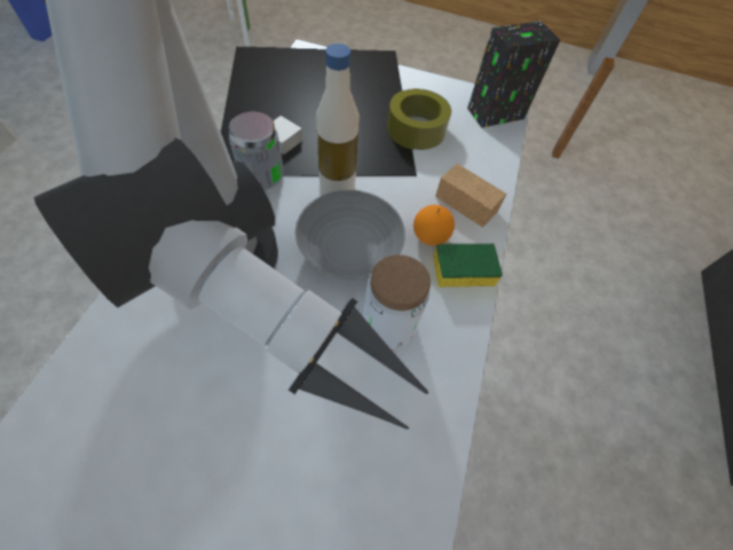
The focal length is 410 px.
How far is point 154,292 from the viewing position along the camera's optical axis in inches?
22.58

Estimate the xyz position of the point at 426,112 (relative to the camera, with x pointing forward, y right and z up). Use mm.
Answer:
(792, 115, 310)

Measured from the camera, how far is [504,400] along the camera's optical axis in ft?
4.83

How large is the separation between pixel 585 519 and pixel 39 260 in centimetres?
218.3

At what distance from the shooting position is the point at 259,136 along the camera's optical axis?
1.964 ft

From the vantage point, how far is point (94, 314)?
55.1 centimetres

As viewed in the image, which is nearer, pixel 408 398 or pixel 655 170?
pixel 408 398

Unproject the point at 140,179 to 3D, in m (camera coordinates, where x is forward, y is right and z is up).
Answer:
(0.292, -0.160, 0.068)

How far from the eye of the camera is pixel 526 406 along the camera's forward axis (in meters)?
1.47

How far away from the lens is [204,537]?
43.0 centimetres

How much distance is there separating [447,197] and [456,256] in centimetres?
13.0

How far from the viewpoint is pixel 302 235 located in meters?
0.60

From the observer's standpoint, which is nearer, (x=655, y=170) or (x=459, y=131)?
(x=459, y=131)

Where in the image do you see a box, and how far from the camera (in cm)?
(511, 72), 71.2 cm

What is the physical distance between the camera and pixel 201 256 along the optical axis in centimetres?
29.9

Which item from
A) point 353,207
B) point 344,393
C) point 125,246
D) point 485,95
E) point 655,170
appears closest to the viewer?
point 125,246

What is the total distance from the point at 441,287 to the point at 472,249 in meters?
0.07

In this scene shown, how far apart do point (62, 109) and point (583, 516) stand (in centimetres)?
287.3

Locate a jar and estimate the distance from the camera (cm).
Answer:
(396, 298), 45.1 cm
